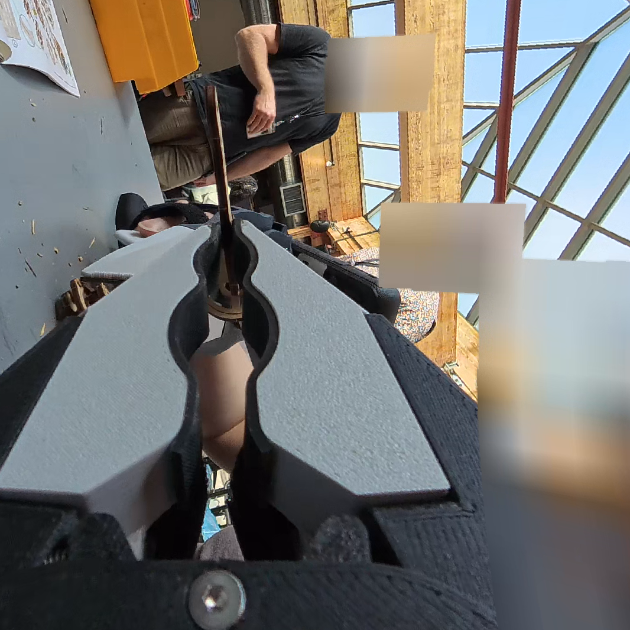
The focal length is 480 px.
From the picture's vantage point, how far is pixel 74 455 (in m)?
0.066

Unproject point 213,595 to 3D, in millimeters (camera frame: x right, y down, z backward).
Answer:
(-12, 30, -54)

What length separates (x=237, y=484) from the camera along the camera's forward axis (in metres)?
0.331

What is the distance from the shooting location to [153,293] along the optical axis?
0.097m

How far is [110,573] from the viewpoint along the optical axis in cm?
5.2

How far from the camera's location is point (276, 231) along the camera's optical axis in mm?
299

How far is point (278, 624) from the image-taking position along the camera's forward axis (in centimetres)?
5.2

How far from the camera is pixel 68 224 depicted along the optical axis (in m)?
0.237

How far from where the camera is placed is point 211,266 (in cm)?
11.9

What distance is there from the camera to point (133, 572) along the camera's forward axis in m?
0.052
